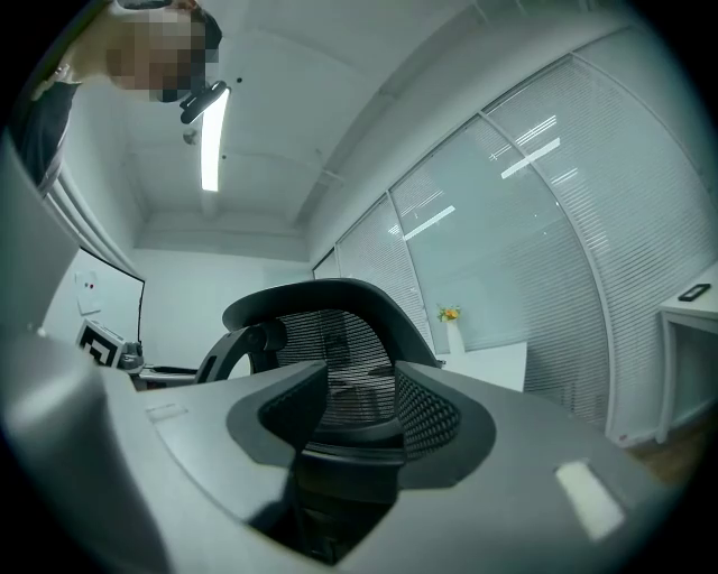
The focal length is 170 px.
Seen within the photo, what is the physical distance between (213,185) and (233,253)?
1.21 m

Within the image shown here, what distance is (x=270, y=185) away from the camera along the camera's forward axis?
2.23m

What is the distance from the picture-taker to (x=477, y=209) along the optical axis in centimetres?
92.7

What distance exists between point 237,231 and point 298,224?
1185mm

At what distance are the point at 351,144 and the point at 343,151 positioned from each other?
0.537ft

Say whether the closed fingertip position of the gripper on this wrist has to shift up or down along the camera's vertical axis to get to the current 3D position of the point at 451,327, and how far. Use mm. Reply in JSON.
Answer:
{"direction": "down", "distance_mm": 231}

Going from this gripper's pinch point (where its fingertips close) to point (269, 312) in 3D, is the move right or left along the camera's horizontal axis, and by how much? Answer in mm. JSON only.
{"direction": "left", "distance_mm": 88}

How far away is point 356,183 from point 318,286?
224.5cm

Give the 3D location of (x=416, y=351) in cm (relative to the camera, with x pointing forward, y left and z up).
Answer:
(16.3, -5.9, -7.1)

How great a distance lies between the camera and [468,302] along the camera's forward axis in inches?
38.88

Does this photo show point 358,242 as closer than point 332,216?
Yes

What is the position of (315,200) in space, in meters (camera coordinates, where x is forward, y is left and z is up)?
(2.839, 0.789, 1.506)

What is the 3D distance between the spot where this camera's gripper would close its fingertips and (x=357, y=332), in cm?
6.1

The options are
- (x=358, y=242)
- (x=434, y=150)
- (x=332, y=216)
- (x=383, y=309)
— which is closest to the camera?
(x=383, y=309)

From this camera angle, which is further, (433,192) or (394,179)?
(394,179)

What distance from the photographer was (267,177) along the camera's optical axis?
2.08m

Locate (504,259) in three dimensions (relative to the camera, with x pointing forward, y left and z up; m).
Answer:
(0.812, -0.848, 0.139)

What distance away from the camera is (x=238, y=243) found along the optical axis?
2.43 m

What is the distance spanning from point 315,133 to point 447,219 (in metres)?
1.88

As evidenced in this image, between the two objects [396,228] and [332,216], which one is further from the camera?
[332,216]

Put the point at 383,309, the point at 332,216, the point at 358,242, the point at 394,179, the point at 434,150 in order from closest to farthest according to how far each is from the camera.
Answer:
the point at 383,309 → the point at 434,150 → the point at 394,179 → the point at 358,242 → the point at 332,216

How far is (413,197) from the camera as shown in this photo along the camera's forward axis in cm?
133.8

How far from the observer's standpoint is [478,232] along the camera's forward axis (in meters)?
0.93

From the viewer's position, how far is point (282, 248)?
2.87 m

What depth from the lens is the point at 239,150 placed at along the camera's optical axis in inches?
60.37

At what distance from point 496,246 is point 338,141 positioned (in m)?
2.17

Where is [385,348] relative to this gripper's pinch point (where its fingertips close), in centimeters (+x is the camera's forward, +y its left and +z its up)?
(5.9, -3.3, -1.3)
